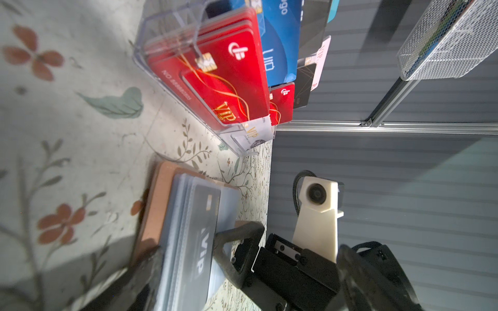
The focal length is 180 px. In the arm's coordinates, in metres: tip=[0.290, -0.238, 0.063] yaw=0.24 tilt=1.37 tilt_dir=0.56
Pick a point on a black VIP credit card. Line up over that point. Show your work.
Black VIP credit card: at (201, 228)
Going straight down, the gripper lands at: (178, 246)
Offset right in the picture ≈ 0.026 m
Offset up in the picture ≈ -0.004 m
Picture right, in the arm's axes = (cos(yaw), sin(yaw)) = (cos(0.24), sin(0.24)) = (0.971, 0.238)
Picture up, in the arm's axes = (-sin(yaw), cos(yaw)) = (-0.238, 0.971)
Move = offset right × picture right + offset up × picture up = 0.026 × (0.971, 0.238) + (-0.004) × (-0.238, 0.971) = (0.026, 0.002) m
New position = tip + move = (0.290, -0.238) + (0.026, 0.002) = (0.316, -0.236) m
Length of the move = √(0.026² + 0.002²) = 0.026 m
Already lined up (within 0.02 m)? 0.026 ≥ 0.02, so no
